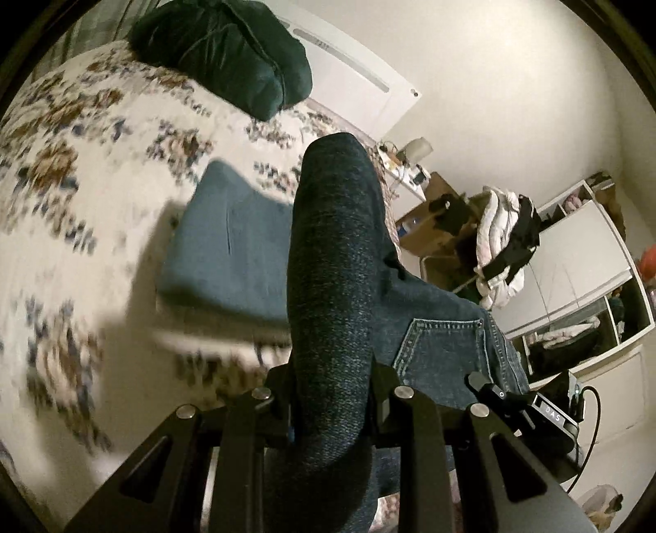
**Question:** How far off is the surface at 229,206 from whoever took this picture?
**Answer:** 1.1 feet

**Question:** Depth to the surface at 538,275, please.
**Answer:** 5.8 feet

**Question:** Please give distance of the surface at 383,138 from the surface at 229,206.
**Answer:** 5.1 feet

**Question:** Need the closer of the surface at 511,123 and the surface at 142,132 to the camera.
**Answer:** The surface at 142,132

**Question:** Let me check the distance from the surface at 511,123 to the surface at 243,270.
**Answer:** 6.8 feet

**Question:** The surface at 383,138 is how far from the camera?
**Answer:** 5.0 feet

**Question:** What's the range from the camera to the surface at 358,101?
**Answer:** 4.1 feet

